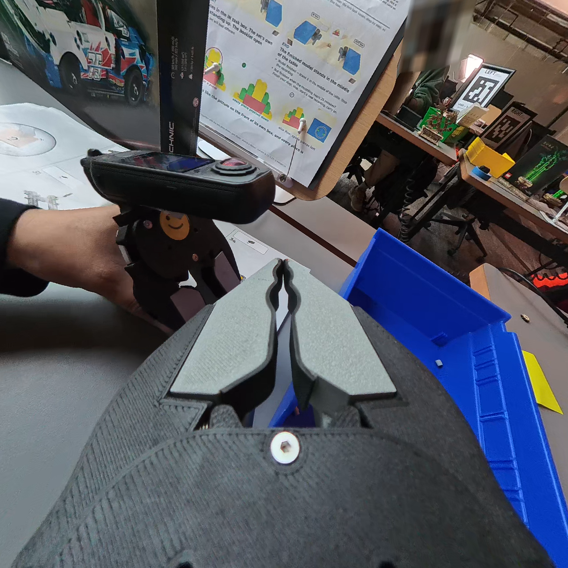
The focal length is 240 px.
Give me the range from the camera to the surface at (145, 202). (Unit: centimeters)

Approx. 14.6 cm.

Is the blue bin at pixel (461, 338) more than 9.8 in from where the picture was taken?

Yes.

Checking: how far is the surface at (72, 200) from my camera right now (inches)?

Approx. 11.4 in.

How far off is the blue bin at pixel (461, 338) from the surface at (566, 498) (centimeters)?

Approx. 18.0 cm.

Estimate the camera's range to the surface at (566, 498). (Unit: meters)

Approx. 0.231 m.

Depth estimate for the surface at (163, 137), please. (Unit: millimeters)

Approx. 331 mm.

